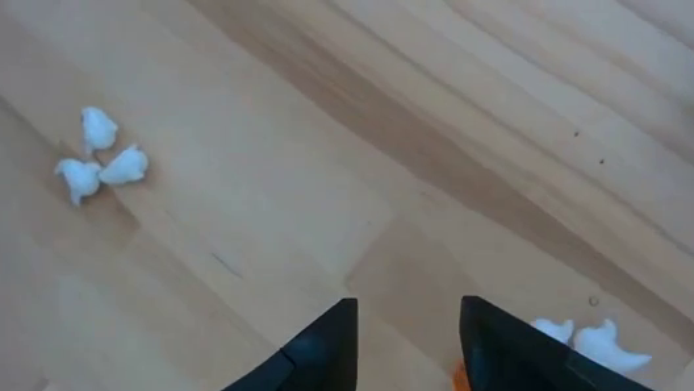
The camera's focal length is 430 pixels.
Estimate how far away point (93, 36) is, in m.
0.25
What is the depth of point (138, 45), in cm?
24.7
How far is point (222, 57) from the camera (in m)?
0.24
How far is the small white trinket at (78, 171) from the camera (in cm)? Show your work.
Physical span: about 2.2 cm
Opposite edges: (71, 159), (91, 194)
Span in pixels = sqrt((91 - 71)^2 + (194 - 159)^2) = 40 px
Depth = focal length * physical span / span in pixels = 430 * 2.2 / 40 = 23.7 cm
